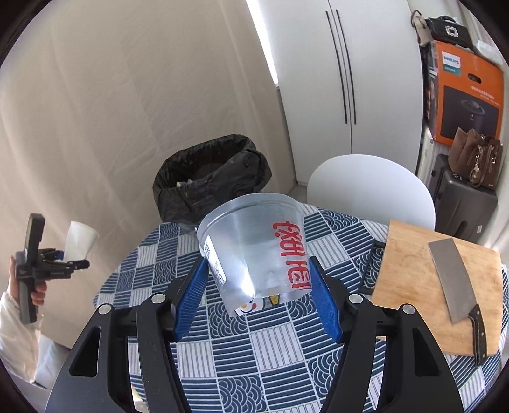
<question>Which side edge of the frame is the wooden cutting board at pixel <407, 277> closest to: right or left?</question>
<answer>right</answer>
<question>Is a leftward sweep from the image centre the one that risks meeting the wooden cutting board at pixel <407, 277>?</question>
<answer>no</answer>
